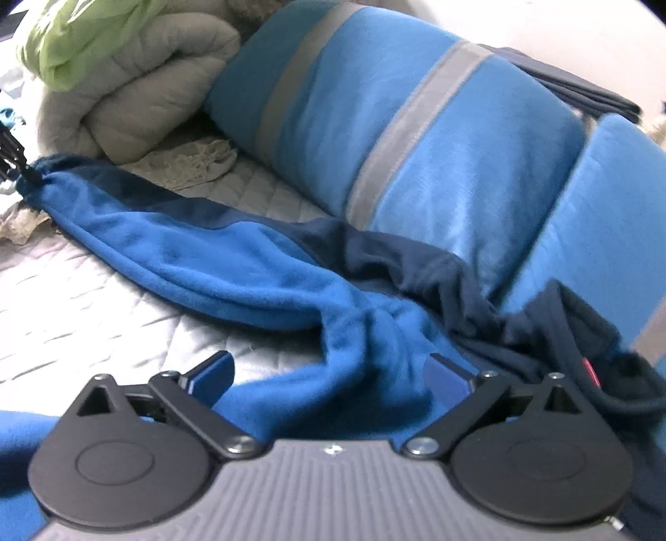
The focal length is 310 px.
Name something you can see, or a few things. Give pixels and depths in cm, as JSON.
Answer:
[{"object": "quilted bedspread", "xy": [75, 291], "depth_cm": 22.0}, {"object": "striped blue bolster", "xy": [416, 137], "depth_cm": 32.2}, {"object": "blue fleece garment", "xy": [233, 258], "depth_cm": 26.8}]

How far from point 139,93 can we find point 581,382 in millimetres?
687

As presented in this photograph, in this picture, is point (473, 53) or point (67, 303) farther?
point (473, 53)

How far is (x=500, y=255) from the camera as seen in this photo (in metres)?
0.300

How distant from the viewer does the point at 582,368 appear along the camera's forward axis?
0.590ft

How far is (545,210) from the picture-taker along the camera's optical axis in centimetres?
28.3

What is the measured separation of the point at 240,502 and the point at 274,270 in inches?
8.82

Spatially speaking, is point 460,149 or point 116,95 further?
point 116,95

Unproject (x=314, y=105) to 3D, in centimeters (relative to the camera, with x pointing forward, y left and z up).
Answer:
(37.9, 2.6, 24.4)

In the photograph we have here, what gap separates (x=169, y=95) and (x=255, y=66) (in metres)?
0.155

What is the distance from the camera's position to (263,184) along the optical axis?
453 mm

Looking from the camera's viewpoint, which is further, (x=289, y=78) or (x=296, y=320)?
(x=289, y=78)

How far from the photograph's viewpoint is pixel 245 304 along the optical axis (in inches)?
8.82

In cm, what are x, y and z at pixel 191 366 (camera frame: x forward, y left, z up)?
(21.2, 10.7, -6.3)

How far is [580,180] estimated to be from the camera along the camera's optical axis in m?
0.250

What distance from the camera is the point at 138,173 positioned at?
1.262 ft

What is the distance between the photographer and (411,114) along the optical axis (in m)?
0.321

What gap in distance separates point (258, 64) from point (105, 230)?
0.359m
